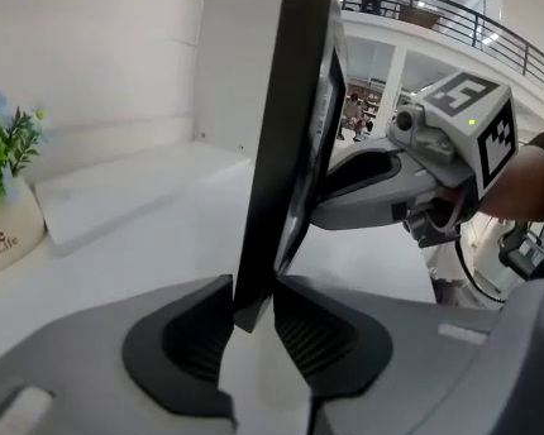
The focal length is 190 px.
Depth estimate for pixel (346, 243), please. Roughly 28.1 centimeters from the viewpoint.
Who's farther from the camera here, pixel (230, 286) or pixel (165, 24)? It would be pixel (165, 24).
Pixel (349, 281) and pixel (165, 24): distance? Roughly 60.5 centimeters.
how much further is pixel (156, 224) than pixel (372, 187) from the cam 8.4 centimeters behind.
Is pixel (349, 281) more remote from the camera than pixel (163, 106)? No
